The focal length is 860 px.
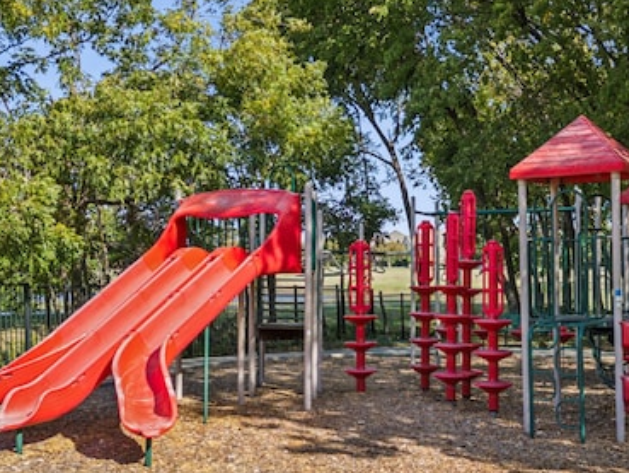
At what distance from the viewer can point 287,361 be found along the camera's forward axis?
17.7m

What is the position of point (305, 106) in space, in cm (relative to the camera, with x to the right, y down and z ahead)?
(-19, -312, 2100)

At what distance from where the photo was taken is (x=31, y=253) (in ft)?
55.8

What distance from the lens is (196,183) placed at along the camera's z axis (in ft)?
63.0

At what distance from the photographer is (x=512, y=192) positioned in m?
24.6

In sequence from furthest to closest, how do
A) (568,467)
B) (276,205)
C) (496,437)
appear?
(276,205)
(496,437)
(568,467)

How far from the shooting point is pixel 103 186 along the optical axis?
17.9 m

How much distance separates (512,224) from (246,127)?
1284cm

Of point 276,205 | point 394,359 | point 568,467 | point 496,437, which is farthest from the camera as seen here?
point 394,359

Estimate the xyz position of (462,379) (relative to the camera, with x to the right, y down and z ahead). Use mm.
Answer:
(2063, 1994, 11802)

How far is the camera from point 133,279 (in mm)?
12123

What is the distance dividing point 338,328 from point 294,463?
1608 centimetres

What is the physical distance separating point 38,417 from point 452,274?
6093mm

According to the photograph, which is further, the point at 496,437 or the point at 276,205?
the point at 276,205

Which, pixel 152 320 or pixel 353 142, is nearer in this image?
pixel 152 320

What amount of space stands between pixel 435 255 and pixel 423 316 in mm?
1446

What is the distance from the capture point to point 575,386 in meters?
13.3

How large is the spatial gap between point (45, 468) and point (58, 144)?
10432 mm

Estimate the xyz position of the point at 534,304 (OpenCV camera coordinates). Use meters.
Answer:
(2.91, 0.90, 11.18)

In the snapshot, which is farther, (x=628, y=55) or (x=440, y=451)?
(x=628, y=55)

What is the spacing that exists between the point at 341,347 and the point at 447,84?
7.45 meters

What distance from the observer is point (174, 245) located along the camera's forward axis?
13140 millimetres

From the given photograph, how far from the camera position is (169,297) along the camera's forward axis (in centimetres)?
1047
